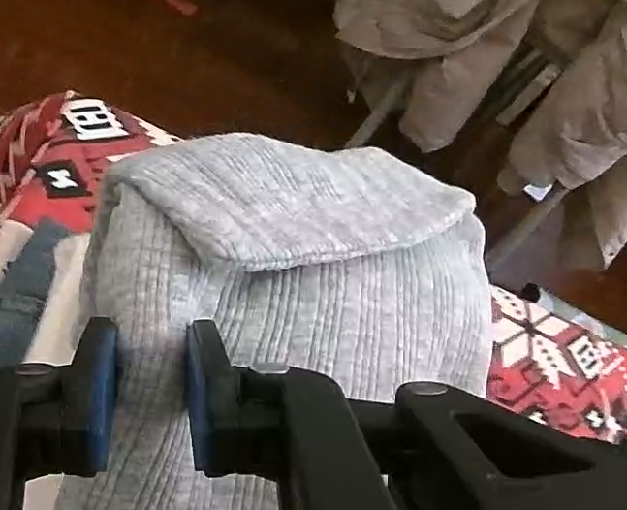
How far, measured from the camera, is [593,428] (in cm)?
48.2

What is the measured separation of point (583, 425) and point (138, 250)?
42.3 cm

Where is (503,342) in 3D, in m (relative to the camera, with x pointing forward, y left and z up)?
(0.480, -0.131, -0.061)

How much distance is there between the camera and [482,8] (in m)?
1.044

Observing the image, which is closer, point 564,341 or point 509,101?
point 564,341

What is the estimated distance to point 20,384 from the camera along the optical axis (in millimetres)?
92

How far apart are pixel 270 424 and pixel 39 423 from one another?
31 millimetres

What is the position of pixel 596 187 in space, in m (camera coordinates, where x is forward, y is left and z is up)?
(1.257, -0.527, 0.109)

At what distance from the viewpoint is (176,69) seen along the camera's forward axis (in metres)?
1.301

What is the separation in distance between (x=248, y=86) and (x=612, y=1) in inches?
28.11

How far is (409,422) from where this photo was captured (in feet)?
0.311

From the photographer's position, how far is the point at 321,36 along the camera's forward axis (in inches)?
63.06

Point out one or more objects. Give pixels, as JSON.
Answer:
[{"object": "folded grey ribbed knit garment", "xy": [292, 260]}]

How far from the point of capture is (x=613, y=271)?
1653 mm

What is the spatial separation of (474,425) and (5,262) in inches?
10.80

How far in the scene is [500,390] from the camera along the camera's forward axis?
0.450 m

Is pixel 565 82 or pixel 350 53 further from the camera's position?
pixel 350 53

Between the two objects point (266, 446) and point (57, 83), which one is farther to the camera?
point (57, 83)
